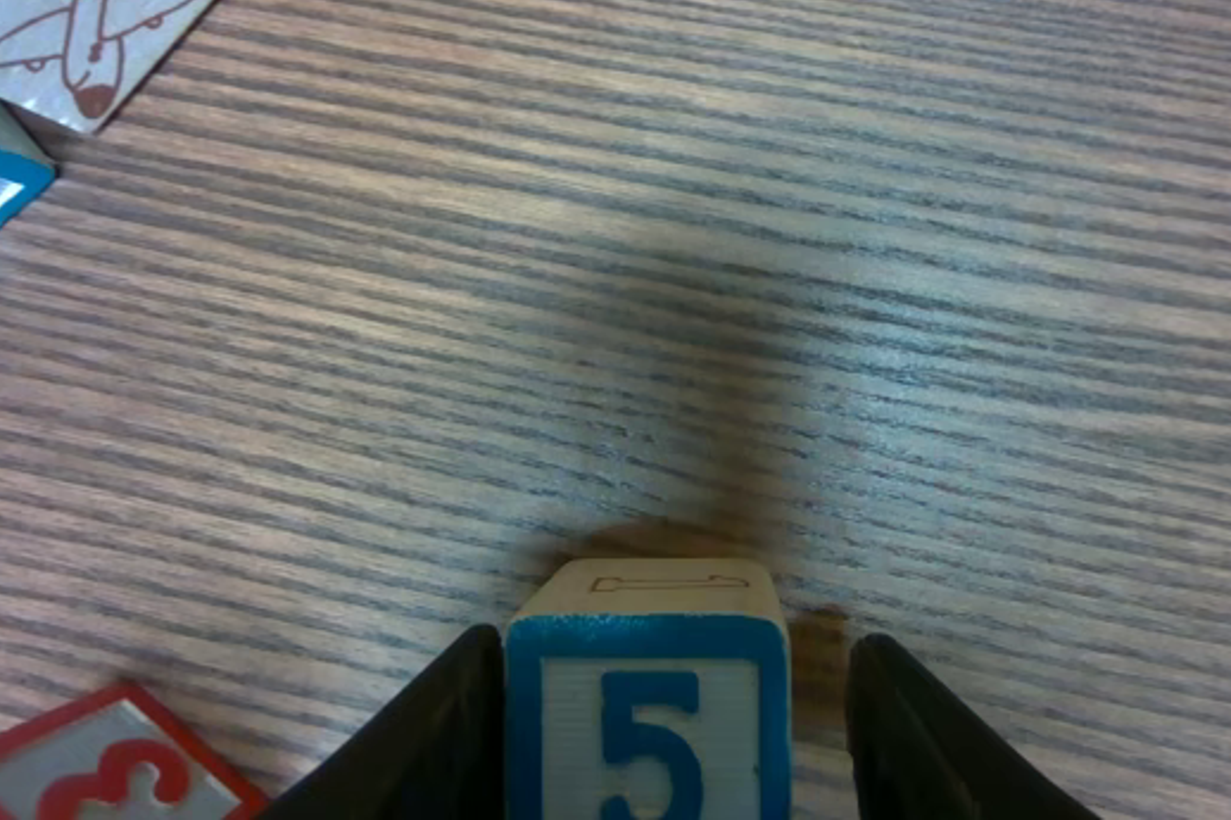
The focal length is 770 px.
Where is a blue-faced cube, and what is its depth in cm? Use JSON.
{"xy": [645, 640], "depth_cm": 7.8}
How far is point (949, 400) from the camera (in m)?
0.112
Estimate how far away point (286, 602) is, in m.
0.113
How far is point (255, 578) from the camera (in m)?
0.113
